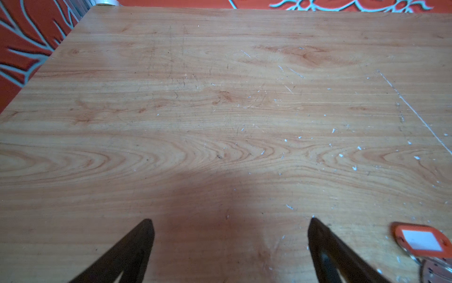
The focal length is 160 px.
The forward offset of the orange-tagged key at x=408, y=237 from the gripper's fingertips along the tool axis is 0.027 meters.
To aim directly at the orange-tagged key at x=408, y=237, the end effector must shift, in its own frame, down.
